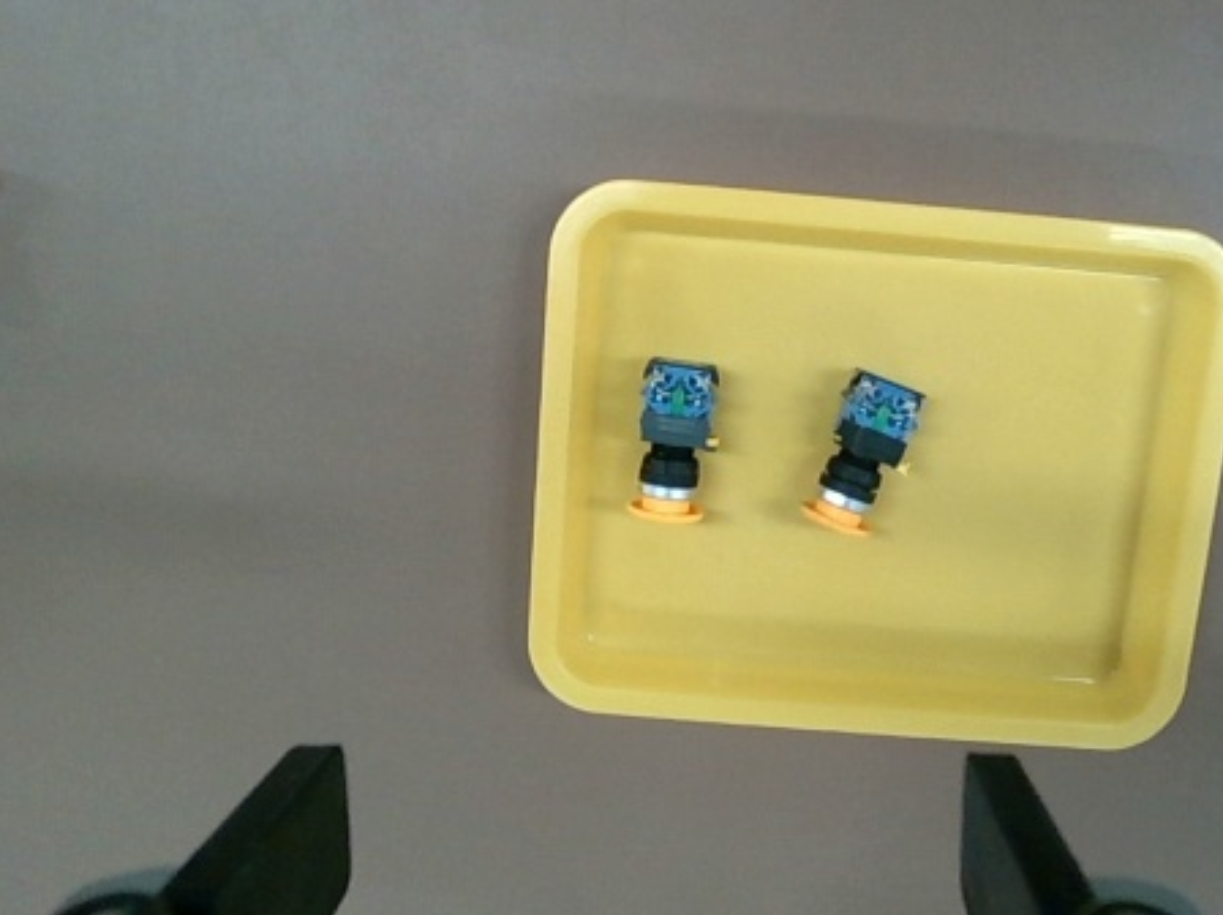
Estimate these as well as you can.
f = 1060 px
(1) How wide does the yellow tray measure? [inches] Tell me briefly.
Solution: The estimated width of the yellow tray is 13.2 inches.
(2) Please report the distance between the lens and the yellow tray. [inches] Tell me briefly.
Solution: The distance between the lens and the yellow tray is 21.5 inches.
